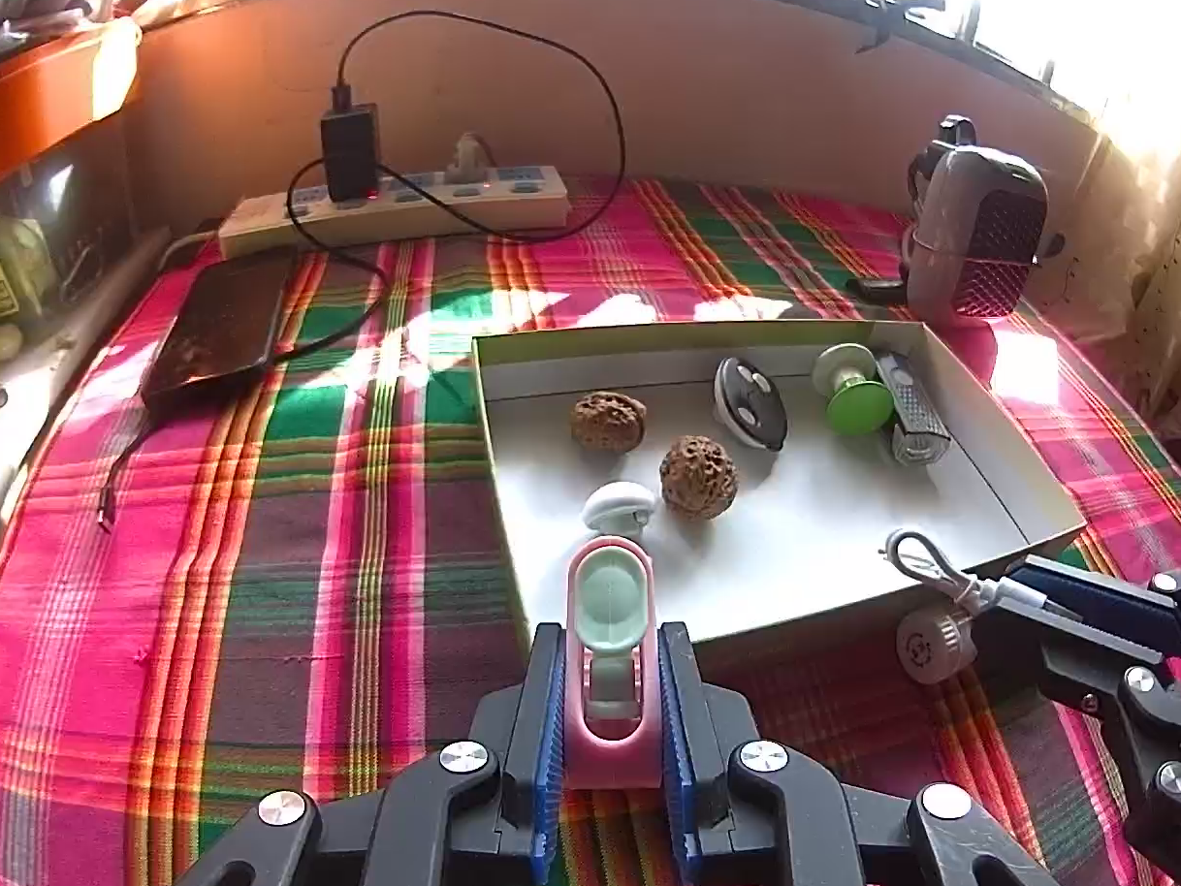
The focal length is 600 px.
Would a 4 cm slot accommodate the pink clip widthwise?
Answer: Yep
